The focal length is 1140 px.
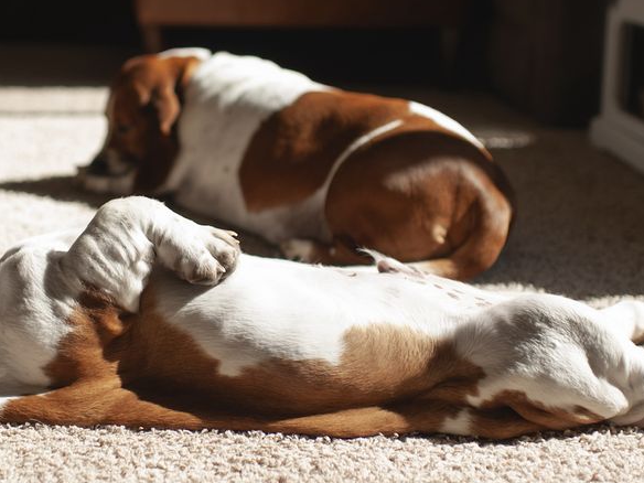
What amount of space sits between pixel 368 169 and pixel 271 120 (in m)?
0.31

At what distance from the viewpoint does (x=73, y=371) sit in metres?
1.38

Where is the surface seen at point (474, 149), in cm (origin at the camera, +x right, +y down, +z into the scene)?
(27, -17, 208)

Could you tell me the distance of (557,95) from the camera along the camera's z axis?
3497mm

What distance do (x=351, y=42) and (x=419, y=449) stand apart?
3.51 metres

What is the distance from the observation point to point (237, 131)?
230 cm

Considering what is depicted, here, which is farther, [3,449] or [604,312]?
[604,312]

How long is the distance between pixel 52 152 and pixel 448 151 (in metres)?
1.40

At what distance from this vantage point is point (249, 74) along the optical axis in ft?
7.85

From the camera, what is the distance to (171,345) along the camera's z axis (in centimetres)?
138

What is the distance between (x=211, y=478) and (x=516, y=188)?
161 centimetres

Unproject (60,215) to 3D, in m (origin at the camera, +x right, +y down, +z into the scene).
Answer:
(-0.56, -0.06, 2.40)

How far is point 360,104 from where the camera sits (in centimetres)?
221

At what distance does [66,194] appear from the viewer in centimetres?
258

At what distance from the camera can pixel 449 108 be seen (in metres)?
3.77

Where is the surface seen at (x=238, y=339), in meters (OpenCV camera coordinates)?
(-0.10, 0.12, 1.37)

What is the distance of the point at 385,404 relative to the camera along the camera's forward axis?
56.7 inches

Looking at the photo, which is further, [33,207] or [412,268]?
[33,207]

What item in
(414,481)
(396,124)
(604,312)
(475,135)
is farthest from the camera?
(475,135)

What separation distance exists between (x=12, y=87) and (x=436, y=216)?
247 cm

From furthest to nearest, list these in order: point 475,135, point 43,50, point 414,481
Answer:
1. point 43,50
2. point 475,135
3. point 414,481

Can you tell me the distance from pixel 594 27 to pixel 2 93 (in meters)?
1.97

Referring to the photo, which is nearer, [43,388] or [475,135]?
[43,388]
